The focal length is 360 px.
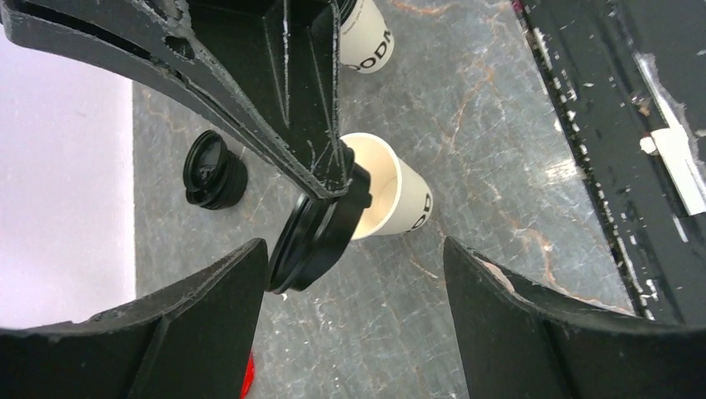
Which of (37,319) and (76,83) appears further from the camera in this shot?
(76,83)

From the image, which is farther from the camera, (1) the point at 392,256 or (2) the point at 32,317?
(2) the point at 32,317

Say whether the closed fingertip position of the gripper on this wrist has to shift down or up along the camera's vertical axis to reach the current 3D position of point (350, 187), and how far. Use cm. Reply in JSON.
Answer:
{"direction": "up", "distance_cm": 2.4}

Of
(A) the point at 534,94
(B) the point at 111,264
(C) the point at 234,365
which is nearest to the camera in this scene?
(C) the point at 234,365

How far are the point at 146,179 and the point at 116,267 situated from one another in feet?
0.56

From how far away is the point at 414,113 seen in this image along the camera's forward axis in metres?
0.40

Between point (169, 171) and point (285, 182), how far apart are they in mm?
284

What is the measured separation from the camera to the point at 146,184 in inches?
26.48

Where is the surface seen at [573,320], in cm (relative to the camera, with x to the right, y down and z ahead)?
(4.1, 2.3, 6.8)

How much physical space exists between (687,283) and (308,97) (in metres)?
0.30

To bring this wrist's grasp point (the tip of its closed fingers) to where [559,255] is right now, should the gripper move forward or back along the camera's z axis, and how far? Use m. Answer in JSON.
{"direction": "forward", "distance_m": 0.157}

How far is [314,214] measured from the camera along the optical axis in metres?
0.16

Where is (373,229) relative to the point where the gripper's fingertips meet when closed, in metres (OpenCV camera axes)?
(0.013, 0.004, 0.131)

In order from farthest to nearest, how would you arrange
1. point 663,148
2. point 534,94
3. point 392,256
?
point 392,256 > point 534,94 > point 663,148

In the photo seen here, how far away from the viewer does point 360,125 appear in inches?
17.08

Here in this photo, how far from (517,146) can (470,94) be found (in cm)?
7.4

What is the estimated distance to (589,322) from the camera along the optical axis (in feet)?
0.21

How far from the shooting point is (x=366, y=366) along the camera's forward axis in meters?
0.38

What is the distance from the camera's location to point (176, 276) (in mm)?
583

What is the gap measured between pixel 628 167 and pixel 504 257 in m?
0.12

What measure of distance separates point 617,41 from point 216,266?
36.4cm

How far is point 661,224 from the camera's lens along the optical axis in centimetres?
27.3

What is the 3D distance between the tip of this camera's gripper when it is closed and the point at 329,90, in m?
0.07

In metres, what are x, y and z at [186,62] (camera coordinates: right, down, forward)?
(-0.055, -0.045, 0.115)

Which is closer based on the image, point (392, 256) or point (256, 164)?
point (392, 256)

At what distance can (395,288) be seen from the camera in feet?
1.25

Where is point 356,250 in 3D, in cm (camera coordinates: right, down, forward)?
(-0.2, 5.7, 41.2)
